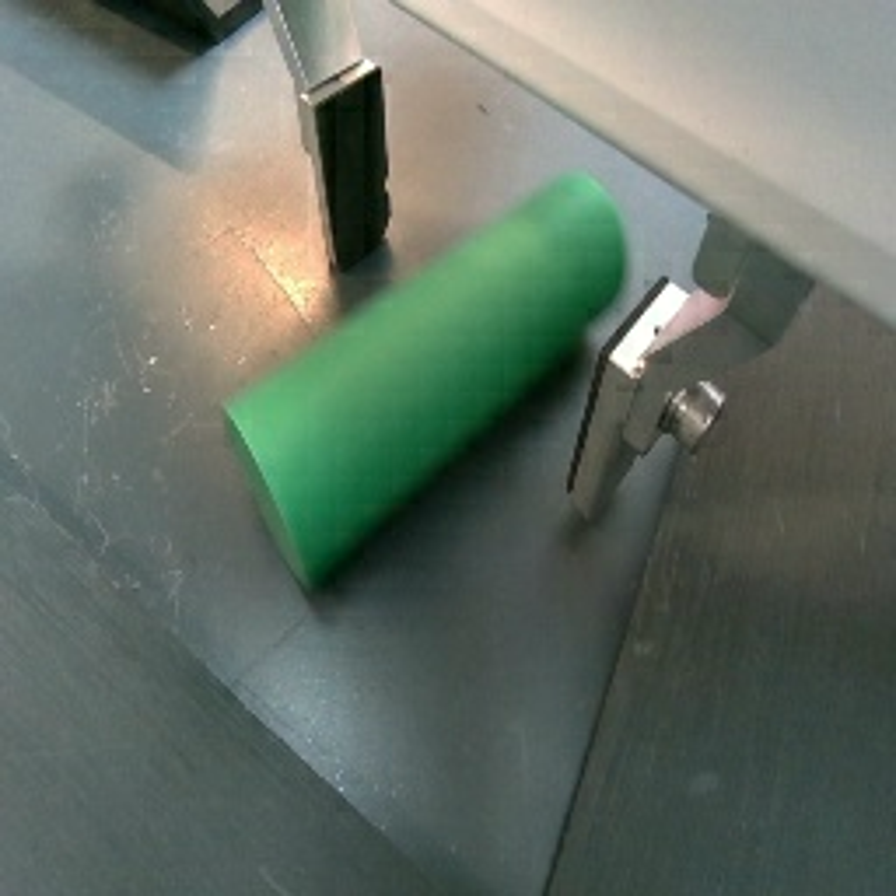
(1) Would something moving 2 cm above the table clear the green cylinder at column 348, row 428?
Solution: No
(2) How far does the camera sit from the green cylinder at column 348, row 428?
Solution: 11 cm
